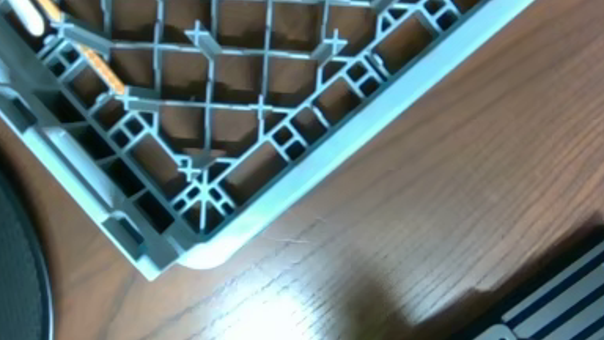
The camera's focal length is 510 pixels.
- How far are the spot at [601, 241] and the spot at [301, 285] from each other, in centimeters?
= 21.5
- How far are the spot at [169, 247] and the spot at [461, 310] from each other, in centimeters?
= 23.1
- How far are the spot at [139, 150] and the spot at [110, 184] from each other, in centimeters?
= 7.0
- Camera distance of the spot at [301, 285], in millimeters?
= 390
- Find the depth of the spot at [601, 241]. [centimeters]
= 38.2
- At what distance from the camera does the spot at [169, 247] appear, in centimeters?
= 31.3
